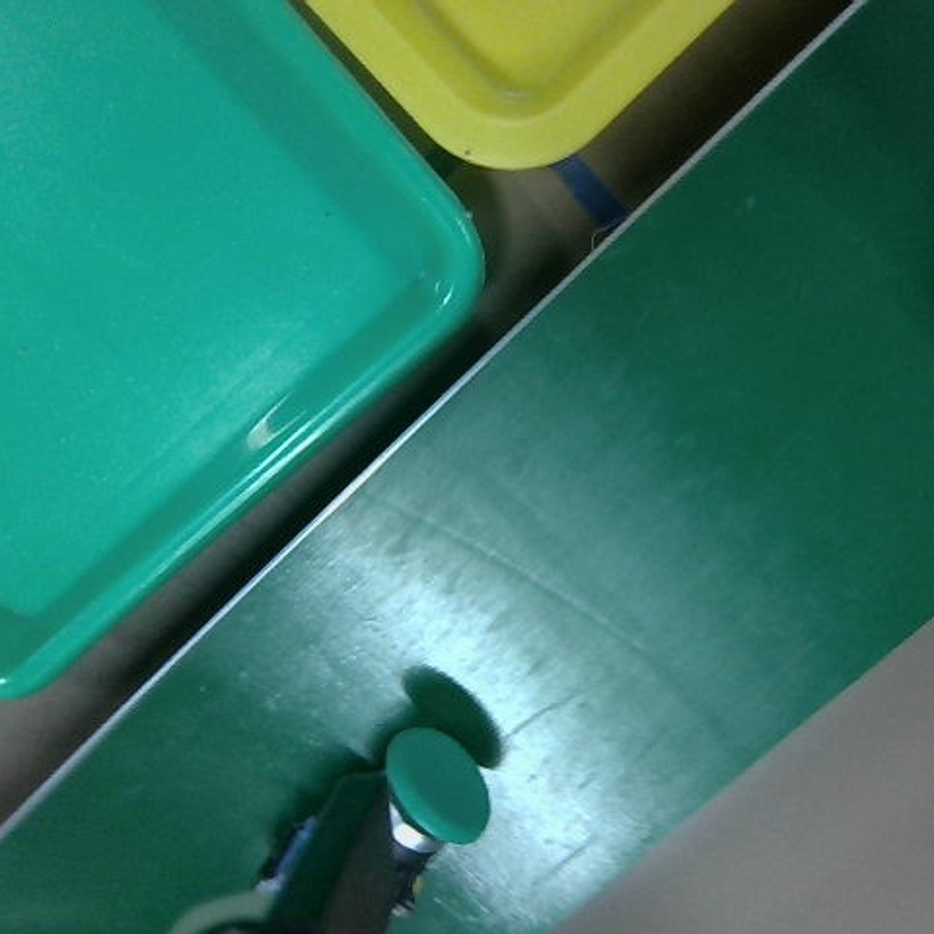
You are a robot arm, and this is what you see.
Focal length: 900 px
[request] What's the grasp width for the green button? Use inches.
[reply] about 1.1 in
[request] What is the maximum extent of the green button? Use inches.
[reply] about 1.5 in
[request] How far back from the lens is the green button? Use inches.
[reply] about 10.8 in
